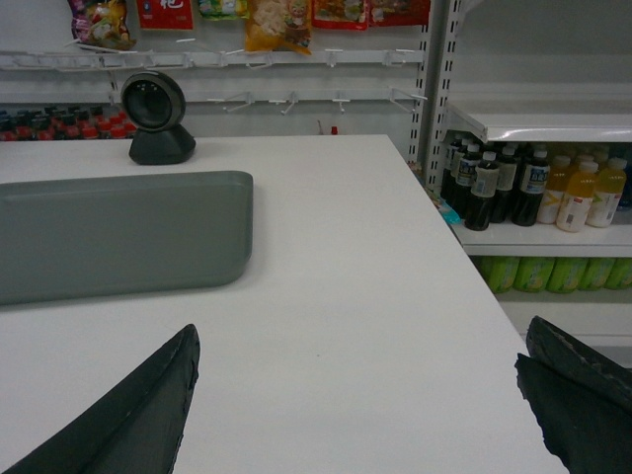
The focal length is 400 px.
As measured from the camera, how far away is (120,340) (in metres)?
0.295

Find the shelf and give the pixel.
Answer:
(538,118)

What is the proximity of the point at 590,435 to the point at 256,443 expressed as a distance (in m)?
0.187

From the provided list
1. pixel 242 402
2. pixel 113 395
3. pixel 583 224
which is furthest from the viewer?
pixel 583 224

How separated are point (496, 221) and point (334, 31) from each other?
2.277 feet

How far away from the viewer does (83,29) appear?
103.3 cm

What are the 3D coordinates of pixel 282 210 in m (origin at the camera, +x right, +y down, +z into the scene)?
(-0.049, -0.041, 0.488)

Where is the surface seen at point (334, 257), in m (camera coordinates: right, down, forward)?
(0.011, 0.013, 0.395)

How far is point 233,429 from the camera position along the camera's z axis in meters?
0.231

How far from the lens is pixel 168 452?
0.083 metres

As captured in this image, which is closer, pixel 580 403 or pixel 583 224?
pixel 580 403

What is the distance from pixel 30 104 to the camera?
1.166 meters

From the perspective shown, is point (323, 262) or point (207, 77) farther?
point (207, 77)

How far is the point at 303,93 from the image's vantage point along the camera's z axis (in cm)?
115.0

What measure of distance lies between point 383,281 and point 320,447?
6.69 inches

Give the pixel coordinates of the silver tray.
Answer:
(114, 232)

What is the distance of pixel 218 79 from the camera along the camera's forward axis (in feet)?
3.720

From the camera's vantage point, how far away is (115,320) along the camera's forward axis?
1.030ft

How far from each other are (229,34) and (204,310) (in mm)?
996
